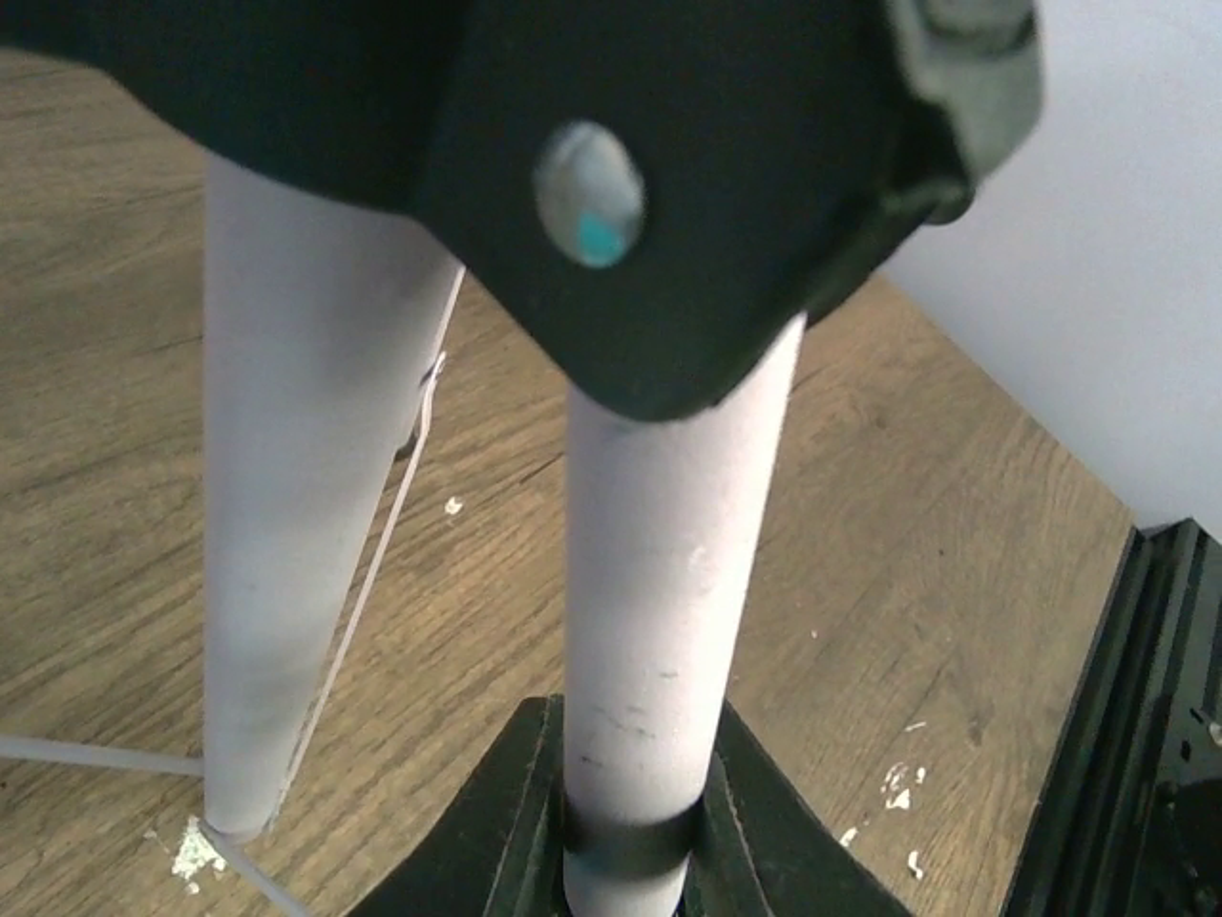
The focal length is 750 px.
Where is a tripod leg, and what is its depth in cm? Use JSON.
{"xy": [669, 497], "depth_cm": 5.1}
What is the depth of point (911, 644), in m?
0.415
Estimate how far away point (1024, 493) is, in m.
0.544
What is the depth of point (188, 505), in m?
0.295
